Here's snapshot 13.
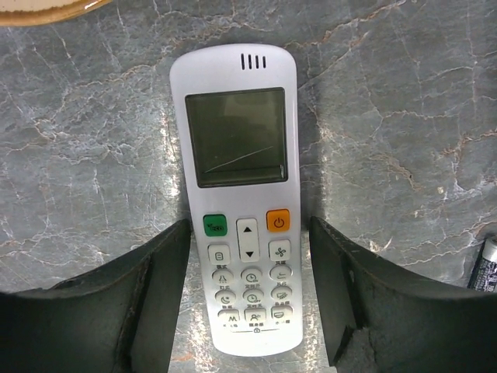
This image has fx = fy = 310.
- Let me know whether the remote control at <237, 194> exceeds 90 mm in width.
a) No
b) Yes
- a) No
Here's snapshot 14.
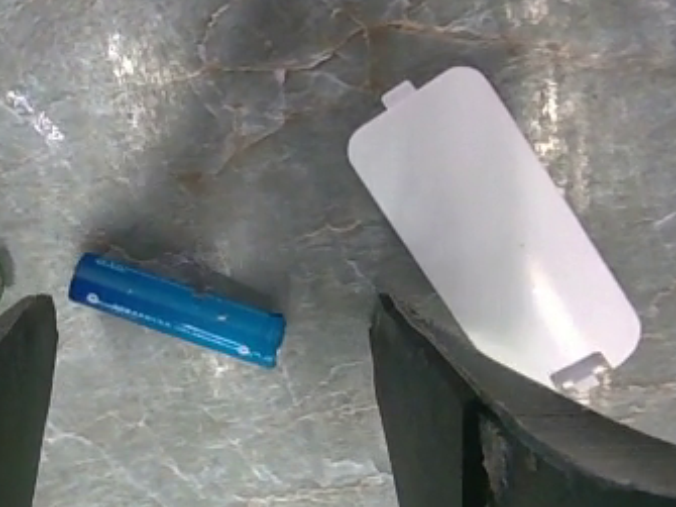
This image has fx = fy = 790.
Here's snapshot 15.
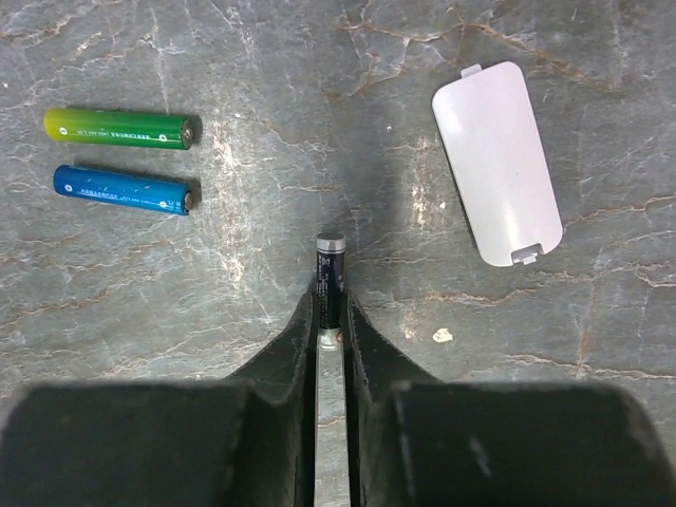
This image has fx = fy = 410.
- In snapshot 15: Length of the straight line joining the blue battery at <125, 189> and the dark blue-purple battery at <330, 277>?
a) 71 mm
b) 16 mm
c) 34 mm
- a) 71 mm
